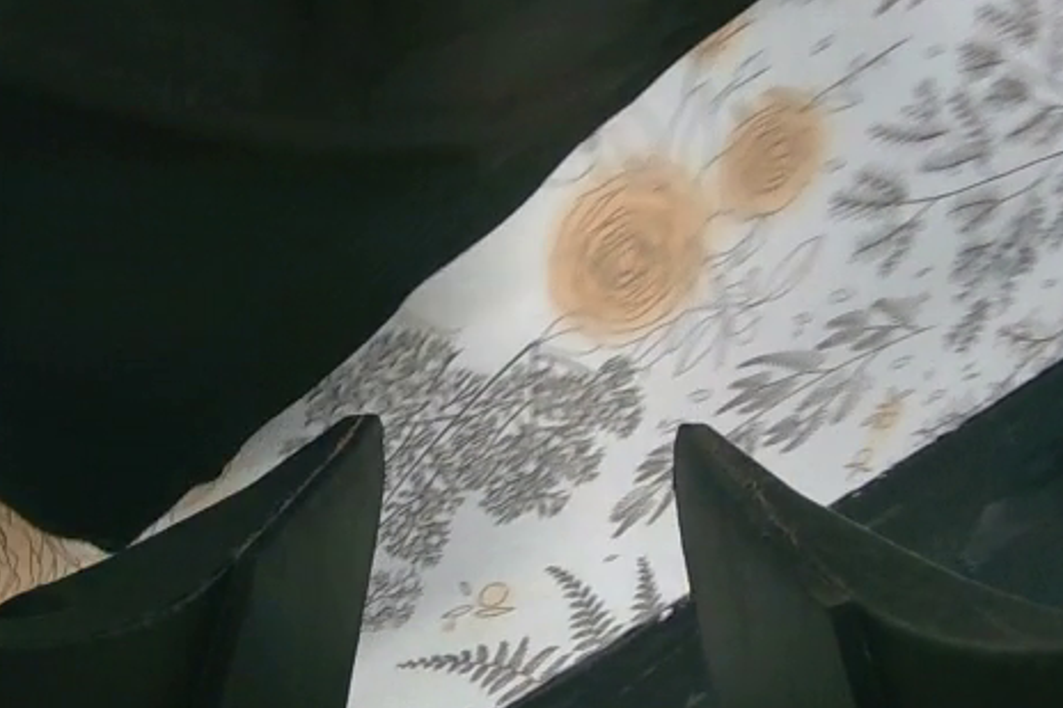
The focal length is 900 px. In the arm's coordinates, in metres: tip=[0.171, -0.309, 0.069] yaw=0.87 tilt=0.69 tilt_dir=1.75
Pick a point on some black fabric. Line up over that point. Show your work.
Black fabric: at (209, 83)
Where the gripper would land: (422, 348)
Error right in the picture ≈ -0.041 m
Error up in the picture ≈ 0.057 m
Picture right, in the arm's axes = (cos(yaw), sin(yaw)) = (cos(0.87), sin(0.87)) = (0.645, 0.764)
Picture up, in the arm's axes = (-sin(yaw), cos(yaw)) = (-0.764, 0.645)
Move = error right × picture right + error up × picture up = -0.041 × (0.645, 0.764) + 0.057 × (-0.764, 0.645) = (-0.070, 0.005) m
New position = tip + move = (0.171, -0.309) + (-0.070, 0.005) = (0.101, -0.304) m
Length of the move = √((-0.070)² + 0.005²) = 0.070 m
Lined up before the move (within 0.02 m)? 0.070 ≥ 0.02, so no
